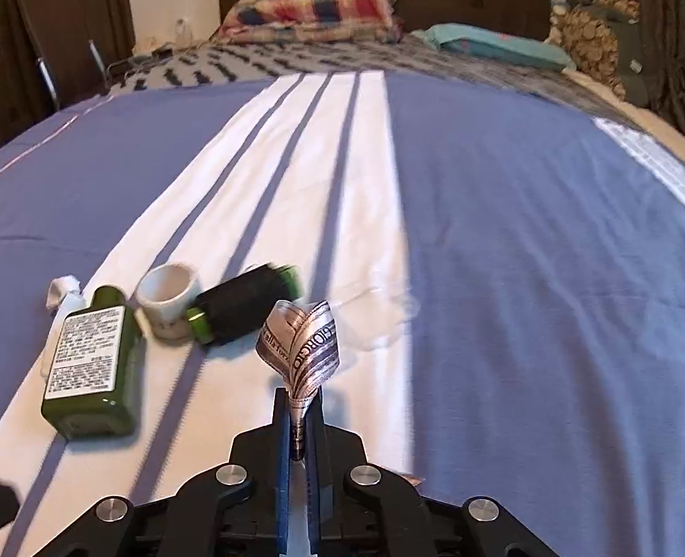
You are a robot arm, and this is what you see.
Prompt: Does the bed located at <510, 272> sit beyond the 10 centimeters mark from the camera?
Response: yes

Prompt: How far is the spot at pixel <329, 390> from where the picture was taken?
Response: 15.8 centimeters

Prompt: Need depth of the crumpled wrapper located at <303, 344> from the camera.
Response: 12.0 centimeters

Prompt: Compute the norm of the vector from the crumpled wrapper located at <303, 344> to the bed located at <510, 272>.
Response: 15.6 centimeters

